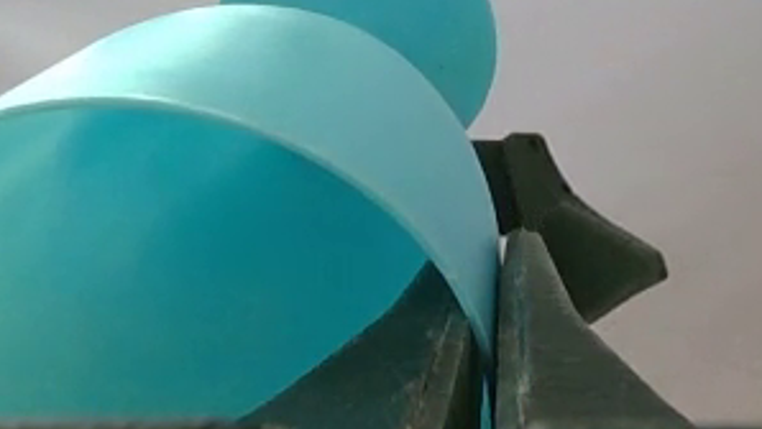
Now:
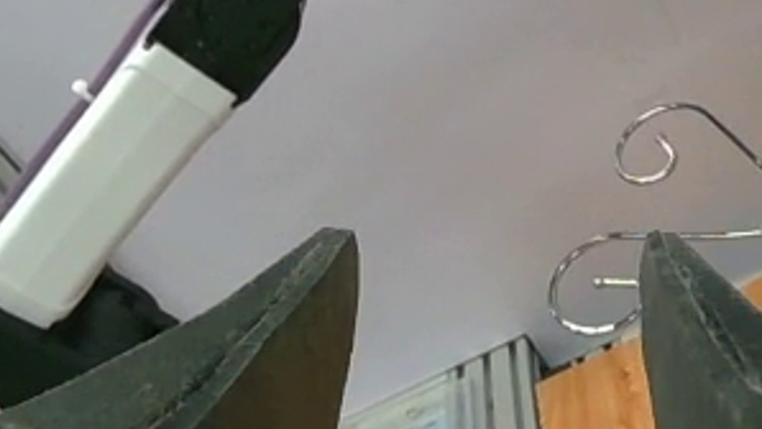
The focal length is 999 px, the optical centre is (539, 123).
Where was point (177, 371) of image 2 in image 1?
on the gripper
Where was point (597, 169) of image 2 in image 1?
out of view
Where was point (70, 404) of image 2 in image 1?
on the gripper
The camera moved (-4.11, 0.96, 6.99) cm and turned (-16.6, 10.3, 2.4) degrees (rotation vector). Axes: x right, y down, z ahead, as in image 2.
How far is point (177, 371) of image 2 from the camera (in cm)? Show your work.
In image 1: it moves with the camera, so can't triangulate
Depth by eye ≈ 9.1 cm
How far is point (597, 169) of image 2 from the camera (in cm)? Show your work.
In image 1: out of view, so can't triangulate
Depth by eye ≈ 92.1 cm
